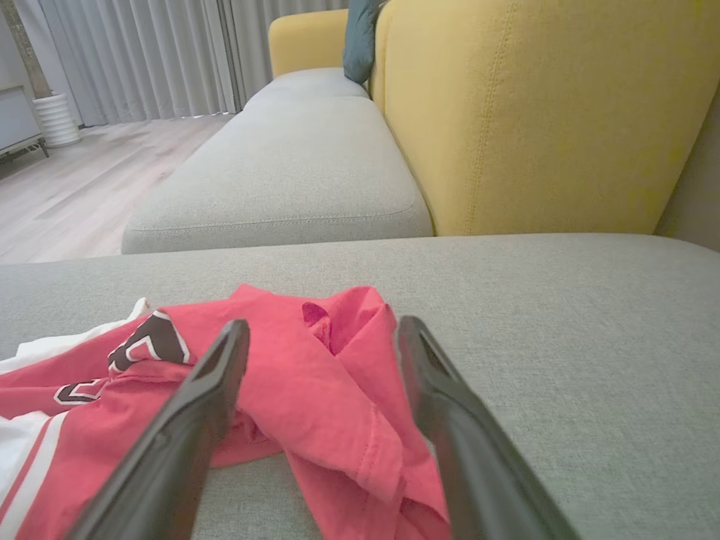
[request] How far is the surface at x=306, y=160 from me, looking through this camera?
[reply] 0.760 m
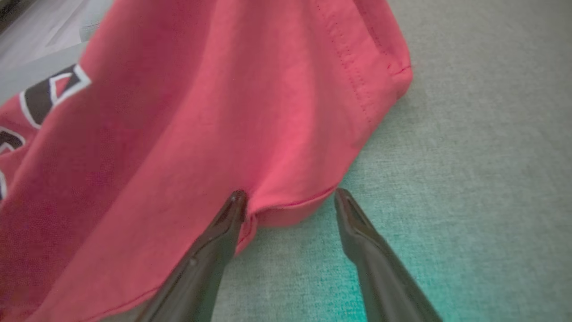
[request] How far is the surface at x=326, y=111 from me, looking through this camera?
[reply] 0.110 m
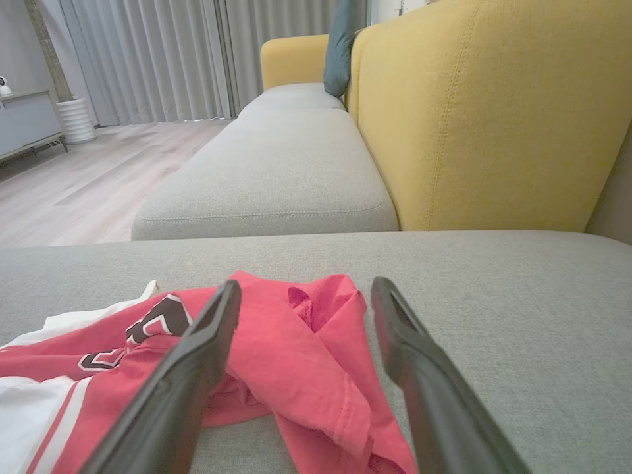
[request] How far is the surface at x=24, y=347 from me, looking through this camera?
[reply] 0.244 m
